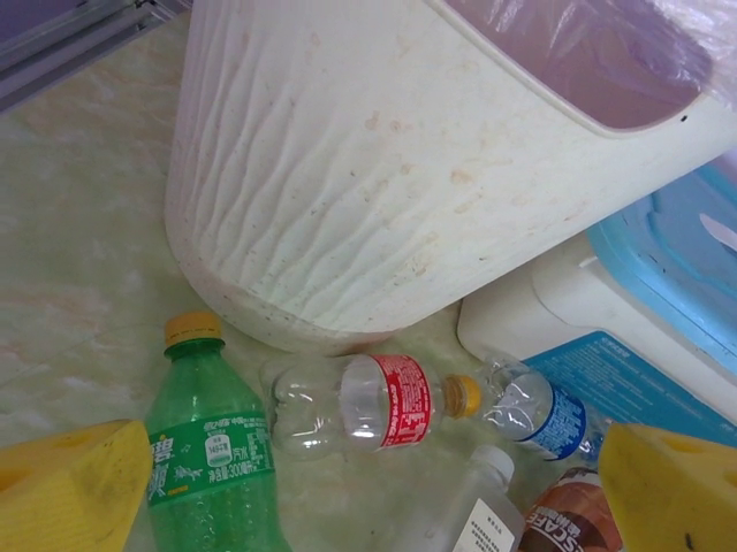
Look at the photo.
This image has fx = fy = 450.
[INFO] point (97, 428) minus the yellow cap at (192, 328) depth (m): -0.164
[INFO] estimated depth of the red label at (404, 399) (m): 0.275
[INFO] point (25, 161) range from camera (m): 0.288
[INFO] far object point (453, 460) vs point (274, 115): point (453, 460)
